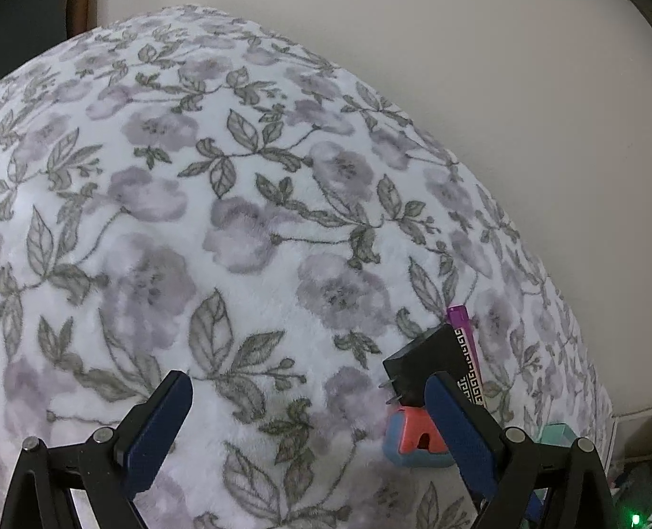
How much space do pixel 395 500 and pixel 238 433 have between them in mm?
124

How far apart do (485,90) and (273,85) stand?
27.0cm

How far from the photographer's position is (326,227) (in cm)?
22.2

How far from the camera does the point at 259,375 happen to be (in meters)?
0.159

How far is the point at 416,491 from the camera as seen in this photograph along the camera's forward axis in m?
0.159

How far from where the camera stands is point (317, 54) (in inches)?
14.15

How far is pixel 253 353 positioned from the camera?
16.3 cm

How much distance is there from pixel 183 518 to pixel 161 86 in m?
0.369

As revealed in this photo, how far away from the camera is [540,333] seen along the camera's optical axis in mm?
291

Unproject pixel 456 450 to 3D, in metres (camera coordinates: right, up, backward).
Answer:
(0.046, -0.061, -0.077)

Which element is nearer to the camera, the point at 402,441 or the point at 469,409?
the point at 469,409

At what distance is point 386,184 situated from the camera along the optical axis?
27.1 cm

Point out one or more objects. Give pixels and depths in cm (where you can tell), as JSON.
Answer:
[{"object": "charger", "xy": [422, 360], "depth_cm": 17.6}, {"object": "purple lighter", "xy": [462, 320], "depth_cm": 22.7}, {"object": "green light", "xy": [636, 519]}, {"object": "toy", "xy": [413, 441], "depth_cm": 15.5}]

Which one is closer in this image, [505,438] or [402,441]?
[505,438]

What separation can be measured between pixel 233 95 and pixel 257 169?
4.39 inches

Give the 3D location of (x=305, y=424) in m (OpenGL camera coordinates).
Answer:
(-0.011, -0.096, -0.156)

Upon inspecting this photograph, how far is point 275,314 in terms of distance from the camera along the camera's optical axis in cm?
17.9

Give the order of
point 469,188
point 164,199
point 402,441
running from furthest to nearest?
point 469,188
point 164,199
point 402,441
